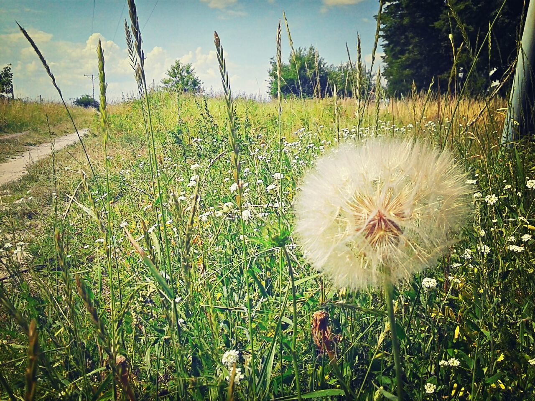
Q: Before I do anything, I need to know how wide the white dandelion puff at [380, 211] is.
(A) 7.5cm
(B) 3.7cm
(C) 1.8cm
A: A
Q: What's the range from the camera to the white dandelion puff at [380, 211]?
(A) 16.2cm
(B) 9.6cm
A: A
